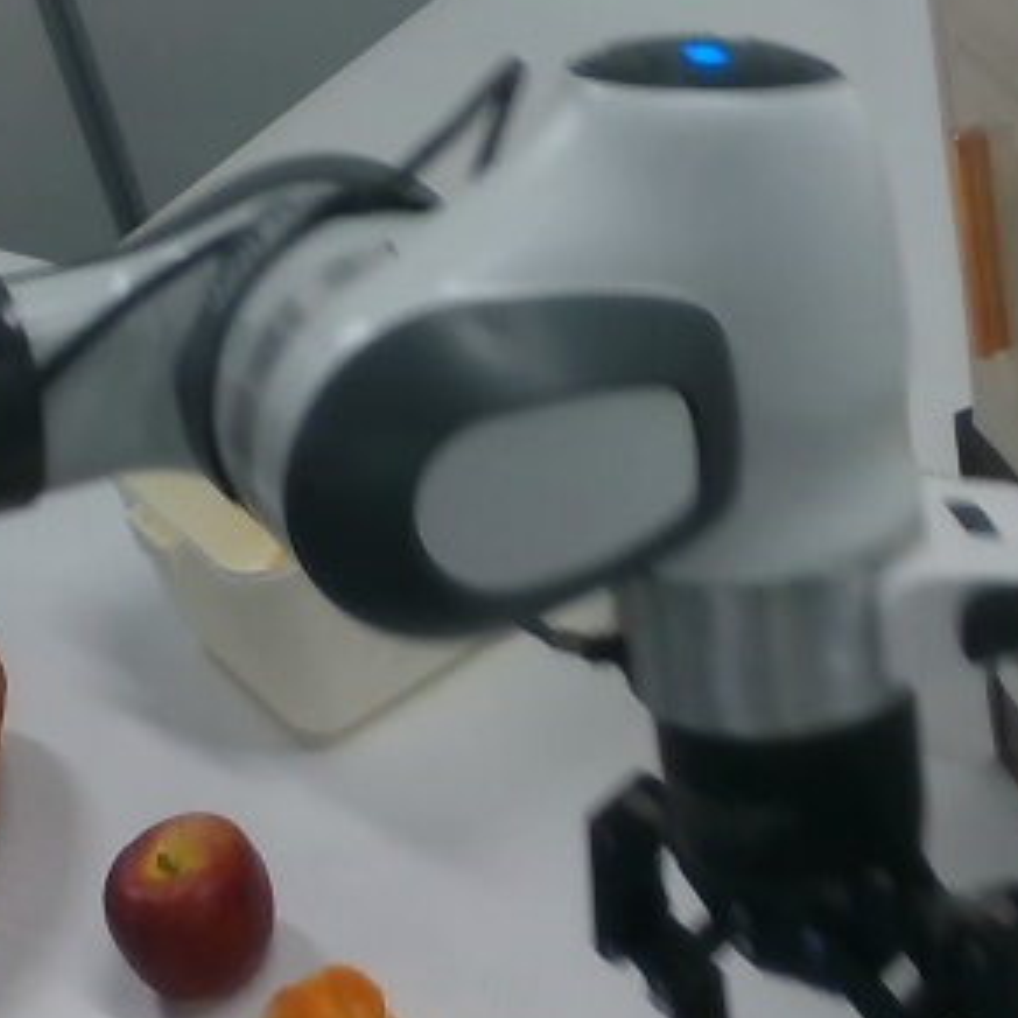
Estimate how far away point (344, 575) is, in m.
0.494
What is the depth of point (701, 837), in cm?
59.1
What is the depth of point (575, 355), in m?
0.487
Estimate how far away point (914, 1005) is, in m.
0.608
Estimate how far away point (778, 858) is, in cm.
57.9
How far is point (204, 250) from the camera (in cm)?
57.1
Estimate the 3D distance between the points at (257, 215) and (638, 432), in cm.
13.4
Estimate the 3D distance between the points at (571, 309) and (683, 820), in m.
0.179
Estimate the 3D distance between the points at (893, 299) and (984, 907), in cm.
17.7
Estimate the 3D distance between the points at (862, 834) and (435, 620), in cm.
15.4
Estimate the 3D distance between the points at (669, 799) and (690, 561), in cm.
9.3
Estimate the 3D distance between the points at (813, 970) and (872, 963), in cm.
2.3
